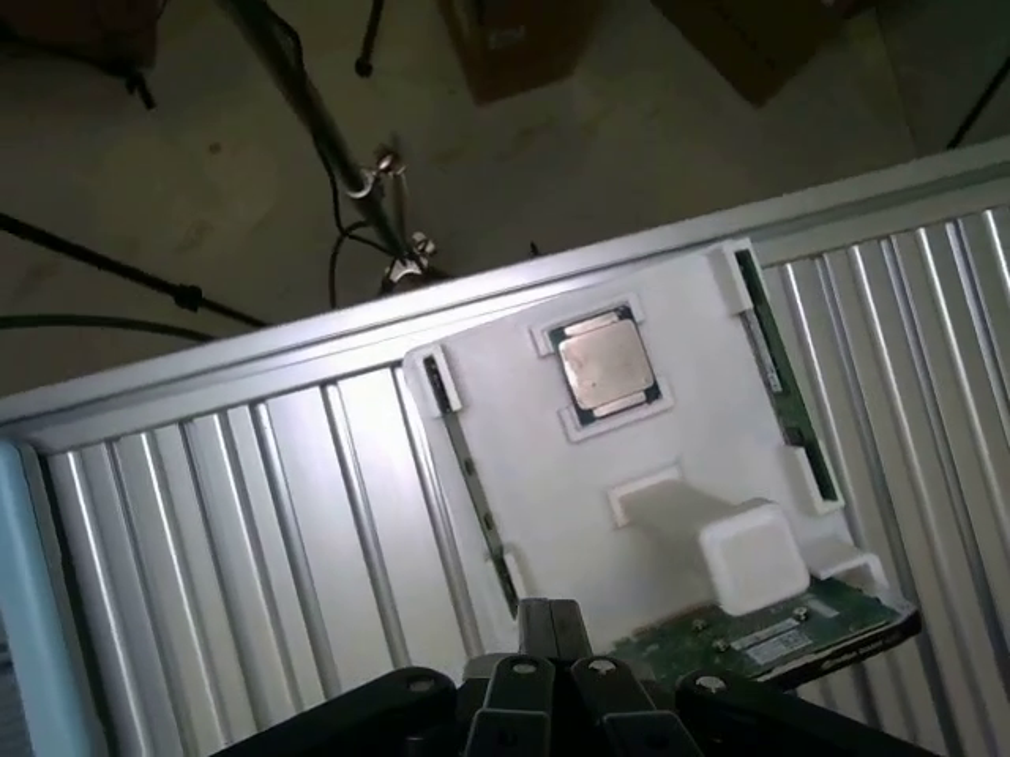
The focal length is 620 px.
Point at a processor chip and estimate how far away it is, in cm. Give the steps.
Location: (602, 350)
Edges: (589, 319), (620, 410)
Apparent size = √((620 − 589)² + (410 − 319)²) = 96 px
Real size ≈ 5.0 cm
Depth = focal length × real size ÷ apparent size = 620 × 5.0 ÷ 96 = 32.3 cm
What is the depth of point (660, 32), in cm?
123.4
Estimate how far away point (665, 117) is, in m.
1.219
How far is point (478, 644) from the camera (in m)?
0.333
